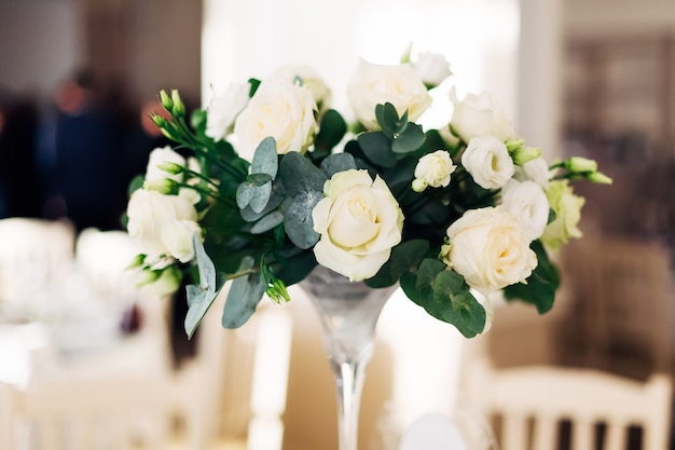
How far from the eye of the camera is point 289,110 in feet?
2.68

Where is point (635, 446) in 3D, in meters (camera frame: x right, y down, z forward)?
(1.36, 1.01, 3.56)

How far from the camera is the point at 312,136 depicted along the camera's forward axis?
2.79ft

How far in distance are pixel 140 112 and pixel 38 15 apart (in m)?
1.42

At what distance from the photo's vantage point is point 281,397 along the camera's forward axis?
2.20 meters

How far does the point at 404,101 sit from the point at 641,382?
10.5ft

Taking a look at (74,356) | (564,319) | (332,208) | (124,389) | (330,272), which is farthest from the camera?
(564,319)

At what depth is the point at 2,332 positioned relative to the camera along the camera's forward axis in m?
2.36

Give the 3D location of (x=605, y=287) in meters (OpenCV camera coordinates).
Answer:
(1.27, 0.30, 3.68)

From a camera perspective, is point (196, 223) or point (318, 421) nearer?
point (196, 223)

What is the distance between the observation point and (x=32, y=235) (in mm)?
3422

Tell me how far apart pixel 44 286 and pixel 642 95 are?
7.12 meters

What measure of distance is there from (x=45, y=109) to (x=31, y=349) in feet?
16.3

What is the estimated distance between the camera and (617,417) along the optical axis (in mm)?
1454

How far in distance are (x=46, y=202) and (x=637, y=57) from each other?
605cm

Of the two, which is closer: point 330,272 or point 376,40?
point 330,272

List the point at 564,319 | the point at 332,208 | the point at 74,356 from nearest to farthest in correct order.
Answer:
the point at 332,208 → the point at 74,356 → the point at 564,319

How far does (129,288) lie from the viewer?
290 centimetres

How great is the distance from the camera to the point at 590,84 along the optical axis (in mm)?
8453

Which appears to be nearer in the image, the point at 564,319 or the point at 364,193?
the point at 364,193

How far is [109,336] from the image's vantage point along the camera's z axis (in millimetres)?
2404

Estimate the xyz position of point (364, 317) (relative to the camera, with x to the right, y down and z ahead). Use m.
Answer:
(0.03, 0.11, 0.94)

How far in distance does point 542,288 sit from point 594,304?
3.06m
